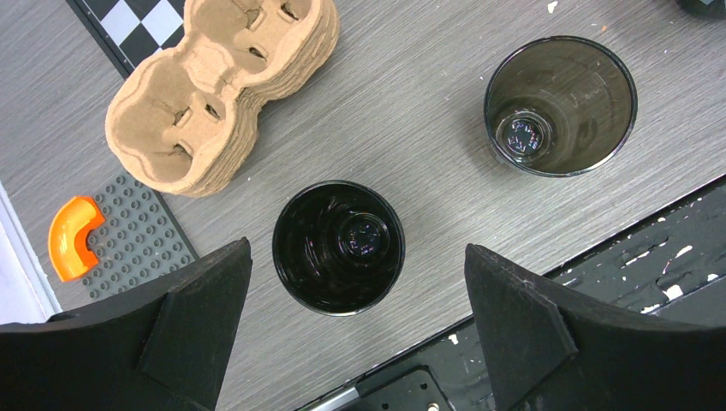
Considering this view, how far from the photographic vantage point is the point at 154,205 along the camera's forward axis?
1.230 ft

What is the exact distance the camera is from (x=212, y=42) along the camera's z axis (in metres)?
0.291

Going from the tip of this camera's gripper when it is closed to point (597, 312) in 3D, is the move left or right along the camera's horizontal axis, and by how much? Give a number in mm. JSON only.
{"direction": "right", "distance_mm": 53}

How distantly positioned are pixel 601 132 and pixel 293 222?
0.715ft

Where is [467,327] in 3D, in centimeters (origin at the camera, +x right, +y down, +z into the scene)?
(9.3, 10.5, 32.5)

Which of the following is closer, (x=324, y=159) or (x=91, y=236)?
(x=324, y=159)

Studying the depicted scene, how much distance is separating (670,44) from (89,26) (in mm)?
550

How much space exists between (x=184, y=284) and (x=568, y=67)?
0.265 metres

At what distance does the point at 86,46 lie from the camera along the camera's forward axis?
16.03 inches

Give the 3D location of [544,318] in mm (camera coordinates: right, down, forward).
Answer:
(43, 26, 86)

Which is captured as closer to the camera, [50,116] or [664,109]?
[664,109]

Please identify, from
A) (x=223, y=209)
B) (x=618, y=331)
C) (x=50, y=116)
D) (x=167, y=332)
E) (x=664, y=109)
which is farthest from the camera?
(x=50, y=116)

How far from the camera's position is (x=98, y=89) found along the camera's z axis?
403 millimetres

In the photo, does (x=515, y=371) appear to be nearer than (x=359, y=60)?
Yes

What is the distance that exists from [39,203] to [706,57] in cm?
66.4

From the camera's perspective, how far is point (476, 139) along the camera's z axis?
32.6cm

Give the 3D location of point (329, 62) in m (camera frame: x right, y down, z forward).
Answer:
(-0.032, -0.140, 0.354)

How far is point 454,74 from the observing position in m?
0.331

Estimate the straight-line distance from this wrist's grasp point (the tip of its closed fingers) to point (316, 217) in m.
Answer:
0.142

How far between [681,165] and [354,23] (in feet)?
0.998

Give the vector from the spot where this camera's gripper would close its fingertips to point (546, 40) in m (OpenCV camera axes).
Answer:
(0.116, -0.121, 0.077)

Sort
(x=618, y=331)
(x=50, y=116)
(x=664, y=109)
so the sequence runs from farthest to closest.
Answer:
(x=50, y=116) > (x=664, y=109) > (x=618, y=331)

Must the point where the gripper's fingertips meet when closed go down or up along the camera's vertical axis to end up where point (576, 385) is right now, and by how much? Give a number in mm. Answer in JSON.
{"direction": "down", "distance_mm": 18}

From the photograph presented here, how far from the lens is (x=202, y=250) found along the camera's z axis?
377 mm

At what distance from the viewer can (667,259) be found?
295 millimetres

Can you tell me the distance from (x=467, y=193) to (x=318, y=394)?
9.25 inches

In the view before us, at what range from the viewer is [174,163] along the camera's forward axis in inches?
12.46
